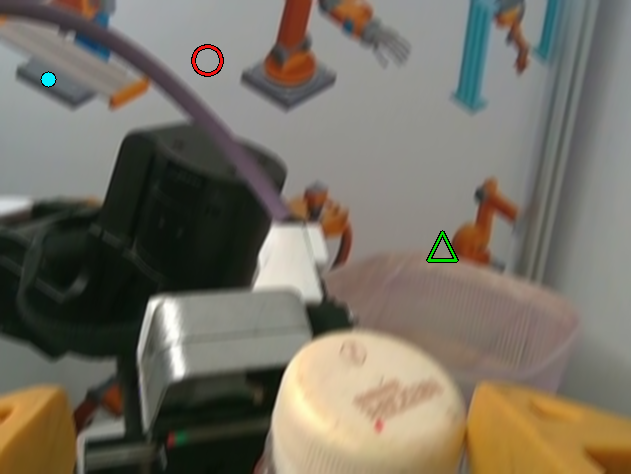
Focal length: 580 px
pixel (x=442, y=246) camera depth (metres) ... 0.90
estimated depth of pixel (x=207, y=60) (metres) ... 0.69
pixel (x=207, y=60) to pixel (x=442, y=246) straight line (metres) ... 0.45
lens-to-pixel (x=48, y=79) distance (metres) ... 0.64
